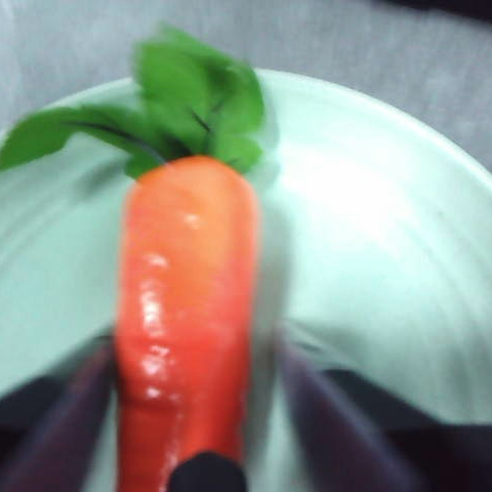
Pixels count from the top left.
Q: In gripper-forward terms, how far away is the plate at (x=391, y=258) from the tips? Answer in a sentence.
A: To be level with the plate at (x=391, y=258), the gripper must still advance 1.4 cm.
Q: how far sideways is the plate at (x=391, y=258) from the tool tip
Answer in a sentence.
A: Taken left-right from the claw, the plate at (x=391, y=258) is located 5.8 cm right.
Q: Could you work out how far sideways the hand has to go to line up with the carrot at (x=190, y=224)? Answer in a sentence.
A: The left/right displacement of the carrot at (x=190, y=224) relative to the tool tip is 0.2 cm left.
Q: In the gripper's own frame, where vertically is the carrot at (x=190, y=224) compared with the gripper's line of pointing? Answer in a sentence.
A: On the wrist cam picture, the carrot at (x=190, y=224) is away from where the fingers aim, vertically, by 3.6 cm up.
Q: Determine, in the wrist camera frame, whether the TCP must shift up or down to point straight at the plate at (x=391, y=258). Answer in a sentence.
A: In the wrist camera image, pointing straight at the plate at (x=391, y=258) requires the gripper to move up.
